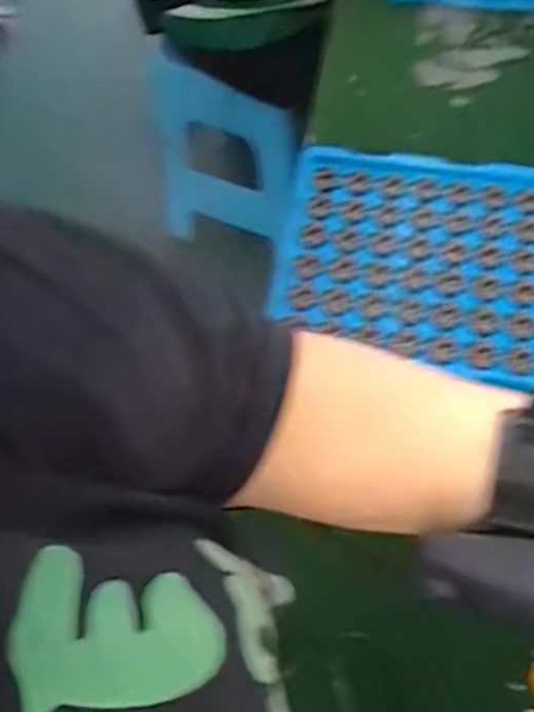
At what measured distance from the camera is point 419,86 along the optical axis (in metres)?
0.854

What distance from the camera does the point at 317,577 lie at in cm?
58.4

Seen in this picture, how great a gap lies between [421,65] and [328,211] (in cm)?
25.8

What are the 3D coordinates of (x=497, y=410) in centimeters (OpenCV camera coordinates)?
(9.9, 2.3, 29.3)

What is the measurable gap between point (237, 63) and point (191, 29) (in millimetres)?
94

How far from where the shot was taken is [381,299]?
725 millimetres

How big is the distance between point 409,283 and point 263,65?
0.595 metres

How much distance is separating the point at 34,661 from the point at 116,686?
2.9 centimetres

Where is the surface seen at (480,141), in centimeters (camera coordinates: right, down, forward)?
(25.4, -25.5, 80.7)

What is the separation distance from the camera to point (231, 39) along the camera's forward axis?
43.55 inches

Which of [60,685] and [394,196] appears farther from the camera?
[394,196]

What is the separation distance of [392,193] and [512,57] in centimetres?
28.7

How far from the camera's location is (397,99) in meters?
0.851

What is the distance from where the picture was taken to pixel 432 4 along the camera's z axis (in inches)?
36.31

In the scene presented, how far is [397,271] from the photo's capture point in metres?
0.738

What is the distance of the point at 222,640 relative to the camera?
248 millimetres

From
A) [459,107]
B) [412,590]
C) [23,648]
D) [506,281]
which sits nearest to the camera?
[23,648]

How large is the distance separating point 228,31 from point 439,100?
1.383 ft

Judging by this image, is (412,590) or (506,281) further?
(506,281)

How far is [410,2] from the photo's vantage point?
919mm

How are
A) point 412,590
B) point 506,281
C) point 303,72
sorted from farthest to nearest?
1. point 303,72
2. point 506,281
3. point 412,590

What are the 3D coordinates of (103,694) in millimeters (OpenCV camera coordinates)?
(-48, 100, 203)
